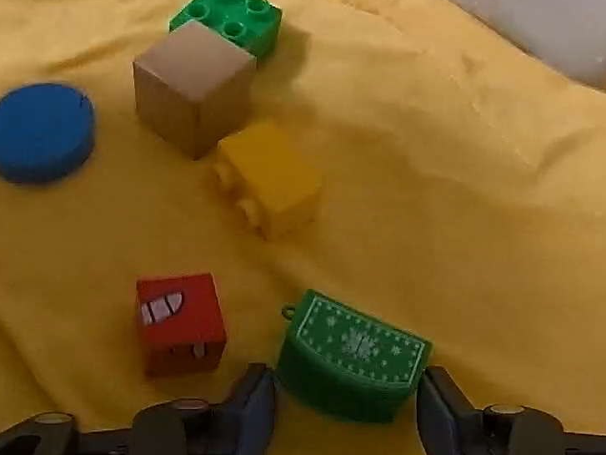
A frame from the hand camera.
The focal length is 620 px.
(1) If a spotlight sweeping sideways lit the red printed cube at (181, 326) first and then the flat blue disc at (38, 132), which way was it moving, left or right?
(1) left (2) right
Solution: (1) left
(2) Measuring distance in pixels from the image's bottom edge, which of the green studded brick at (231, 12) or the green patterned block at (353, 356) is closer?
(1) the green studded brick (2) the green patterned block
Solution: (2) the green patterned block
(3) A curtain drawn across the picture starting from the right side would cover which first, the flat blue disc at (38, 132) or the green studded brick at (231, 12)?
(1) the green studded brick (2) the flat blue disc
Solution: (1) the green studded brick
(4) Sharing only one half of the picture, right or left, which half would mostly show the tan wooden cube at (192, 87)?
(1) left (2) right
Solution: (1) left
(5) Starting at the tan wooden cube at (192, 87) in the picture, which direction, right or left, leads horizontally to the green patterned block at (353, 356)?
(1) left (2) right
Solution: (2) right
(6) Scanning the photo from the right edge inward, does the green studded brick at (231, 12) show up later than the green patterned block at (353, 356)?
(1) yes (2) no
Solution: (1) yes
